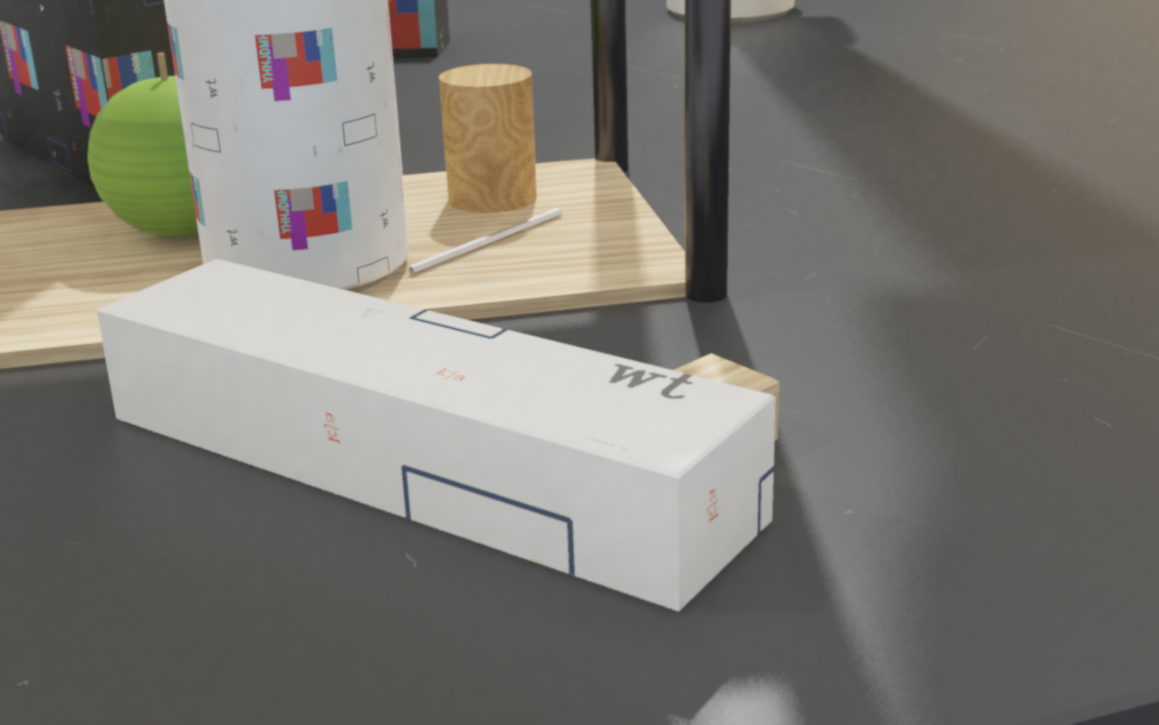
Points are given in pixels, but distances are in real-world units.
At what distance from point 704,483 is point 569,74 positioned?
0.523 m

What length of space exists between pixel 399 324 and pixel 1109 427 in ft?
0.669

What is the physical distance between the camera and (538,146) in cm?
69.1

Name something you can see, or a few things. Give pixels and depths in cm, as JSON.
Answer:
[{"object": "cylinder", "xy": [489, 138], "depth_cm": 57.3}]

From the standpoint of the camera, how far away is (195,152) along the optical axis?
49.3 cm

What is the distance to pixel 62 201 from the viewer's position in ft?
2.086

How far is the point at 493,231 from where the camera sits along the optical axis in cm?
56.6

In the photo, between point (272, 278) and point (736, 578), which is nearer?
point (736, 578)

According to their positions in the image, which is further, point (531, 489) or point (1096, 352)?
point (1096, 352)

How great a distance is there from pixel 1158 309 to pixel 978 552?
0.177m

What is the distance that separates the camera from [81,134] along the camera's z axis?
0.646 metres

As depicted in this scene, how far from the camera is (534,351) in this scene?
1.263ft

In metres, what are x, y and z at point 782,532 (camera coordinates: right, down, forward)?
(0.052, 0.043, 0.368)

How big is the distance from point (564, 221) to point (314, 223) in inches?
4.67

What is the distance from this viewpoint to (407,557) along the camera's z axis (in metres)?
0.363

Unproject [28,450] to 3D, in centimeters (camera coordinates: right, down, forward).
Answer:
(-16.0, 2.6, 42.2)

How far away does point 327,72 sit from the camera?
47.3cm

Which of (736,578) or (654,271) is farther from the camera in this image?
(654,271)
